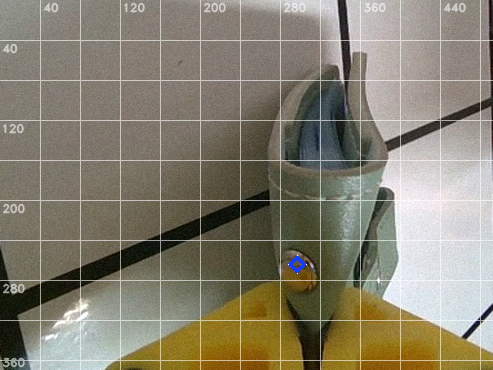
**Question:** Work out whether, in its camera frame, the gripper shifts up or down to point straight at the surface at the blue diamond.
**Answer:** up

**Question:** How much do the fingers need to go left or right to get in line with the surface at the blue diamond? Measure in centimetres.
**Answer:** left: 0.3

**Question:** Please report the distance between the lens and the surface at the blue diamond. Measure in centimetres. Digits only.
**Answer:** 7.7

